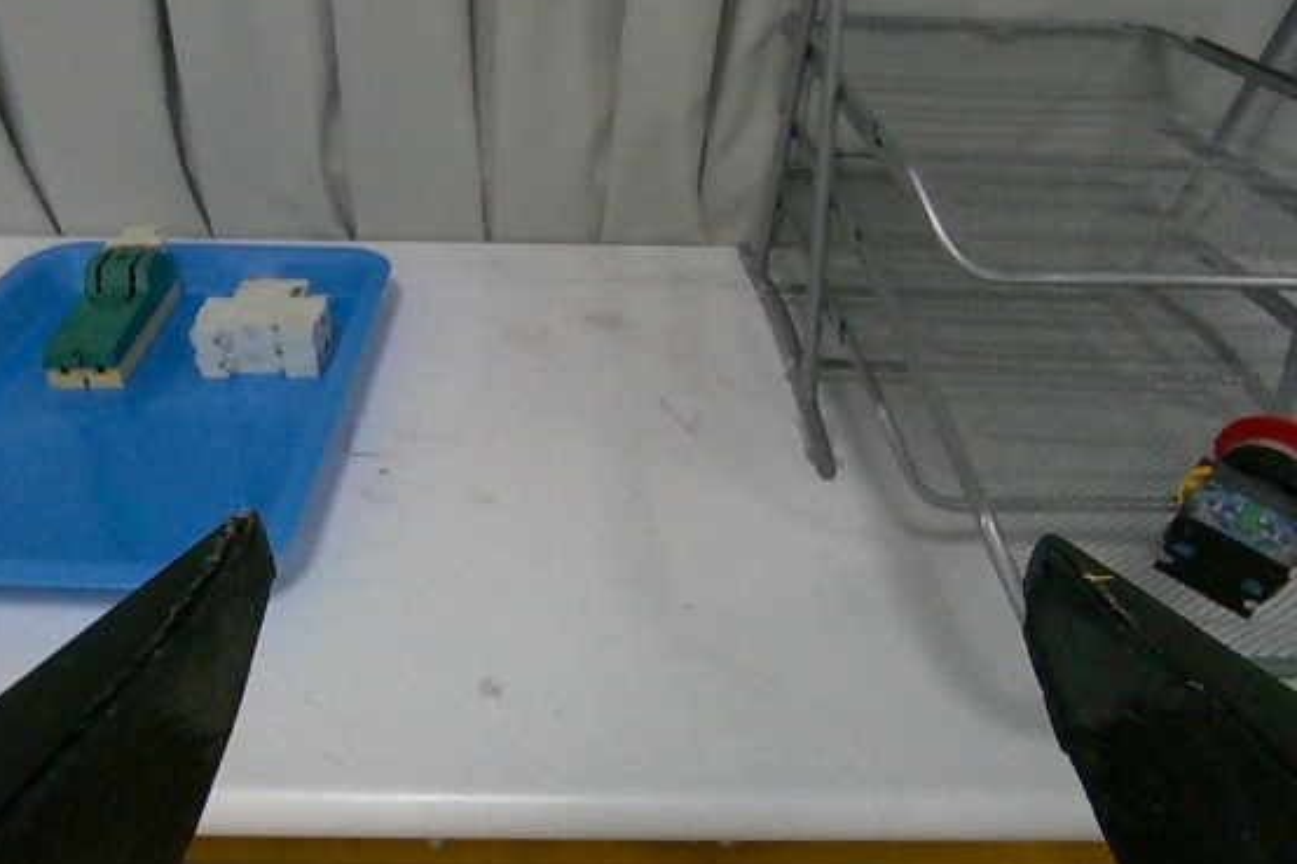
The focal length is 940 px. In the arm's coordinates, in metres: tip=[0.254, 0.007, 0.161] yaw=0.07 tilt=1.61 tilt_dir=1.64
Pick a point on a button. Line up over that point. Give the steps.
Button: pixel (1239, 516)
Spot straight below the gripper: below the image
Gap right in the image ≈ 0.242 m
Gap up in the image ≈ 0.181 m
Image right, in the arm's axes = (cos(yaw), sin(yaw)) = (cos(0.07), sin(0.07)) = (0.998, 0.070)
Image up, in the arm's axes = (-sin(yaw), cos(yaw)) = (-0.070, 0.998)
Move = gap right × image right + gap up × image up = 0.242 × (0.998, 0.070) + 0.181 × (-0.070, 0.998) = (0.229, 0.198) m
Target = tip + move = (0.254, 0.007) + (0.229, 0.198) = (0.483, 0.205) m
Distance to move = √(0.229² + 0.198²) = 0.303 m
Lined up before moving (within 0.02 m)? 0.303 ≥ 0.02, so no
